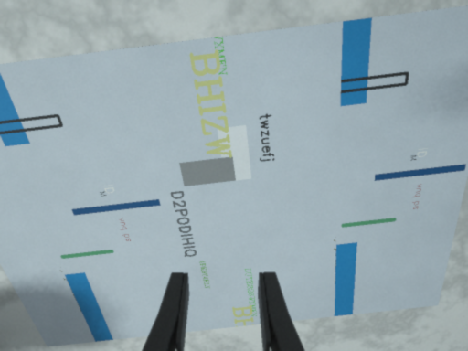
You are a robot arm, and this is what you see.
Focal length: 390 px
How far off is the sheet of paper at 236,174 from whoever took this picture?

8.9 in

Tell me how much farther the gripper must advance to line up with the spot at 151,204.

4.1 in

Figure out the distance from the fingertips to the spot at 226,42.

4.6 in

Is the spot at 211,97 less than 2 in from where the fingers end? Reply YES or NO.

NO

distance left right from fingers to the sheet of paper?

0.3 in right

Left/right offset of the spot at 151,204 with respect to the end effector?

1.7 in left

